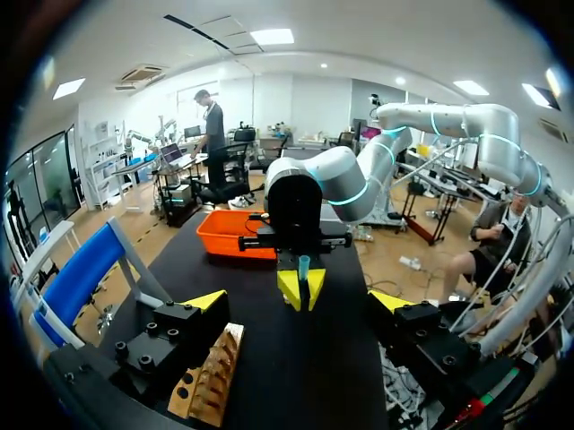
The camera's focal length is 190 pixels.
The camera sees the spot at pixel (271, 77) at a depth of 386 centimeters.
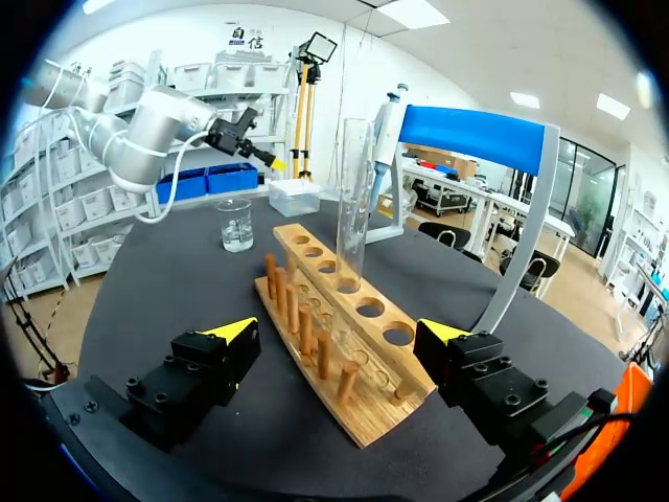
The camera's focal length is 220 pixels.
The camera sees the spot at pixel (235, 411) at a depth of 13 centimeters.
